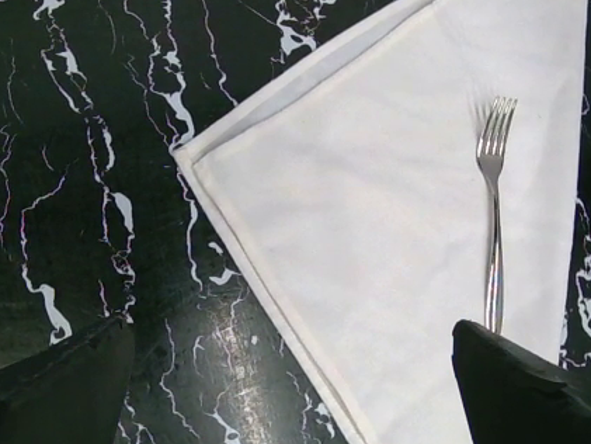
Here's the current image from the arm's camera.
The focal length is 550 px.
Which of the point at 468,370 or the point at 236,69 is the shorter distance from the camera?
=> the point at 468,370
Of the two, the point at 273,288 and the point at 539,198, which one is farther back?
=> the point at 539,198
Can you tell if the point at 309,364 is more than 800 millimetres away from the camera? Yes or no?
=> no
The point at 135,291 is how far from the camera? A rough figure will do.
=> 353 millimetres
What distance separates the point at 155,24 from the camera? A rough figure will do.
=> 380 millimetres
